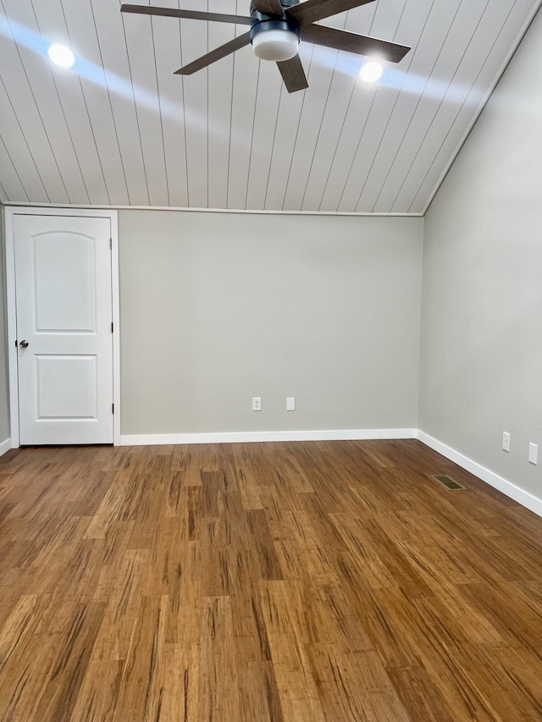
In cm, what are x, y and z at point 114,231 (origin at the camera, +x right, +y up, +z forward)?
(-135, 112, 432)

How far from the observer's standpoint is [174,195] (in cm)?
422

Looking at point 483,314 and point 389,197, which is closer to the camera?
point 483,314

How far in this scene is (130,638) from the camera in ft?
6.10

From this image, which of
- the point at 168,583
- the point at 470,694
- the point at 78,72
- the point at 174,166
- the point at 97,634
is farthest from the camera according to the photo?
the point at 174,166

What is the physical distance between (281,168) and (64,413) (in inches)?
110

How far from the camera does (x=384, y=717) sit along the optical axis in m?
1.50

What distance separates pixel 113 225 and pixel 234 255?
1.07 metres

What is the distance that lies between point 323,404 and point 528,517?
6.78ft

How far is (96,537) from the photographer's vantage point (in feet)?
8.80

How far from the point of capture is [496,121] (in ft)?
11.1

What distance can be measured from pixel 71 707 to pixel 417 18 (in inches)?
148

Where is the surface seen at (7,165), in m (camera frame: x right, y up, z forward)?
(-2.02, 1.50, 3.84)

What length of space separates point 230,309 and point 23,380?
1.89 meters

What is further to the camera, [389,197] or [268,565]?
[389,197]

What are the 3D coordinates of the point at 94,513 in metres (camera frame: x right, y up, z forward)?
(-1.06, -0.91, 3.01)

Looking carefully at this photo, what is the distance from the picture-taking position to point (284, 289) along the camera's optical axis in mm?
4535

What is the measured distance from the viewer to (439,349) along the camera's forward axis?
4.28 meters

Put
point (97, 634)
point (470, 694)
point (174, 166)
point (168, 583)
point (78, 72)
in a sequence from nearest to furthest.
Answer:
point (470, 694), point (97, 634), point (168, 583), point (78, 72), point (174, 166)

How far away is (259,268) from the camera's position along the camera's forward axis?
14.7 feet

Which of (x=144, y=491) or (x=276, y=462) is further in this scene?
(x=276, y=462)

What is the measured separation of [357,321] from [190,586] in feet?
9.88

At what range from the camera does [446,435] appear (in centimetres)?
416
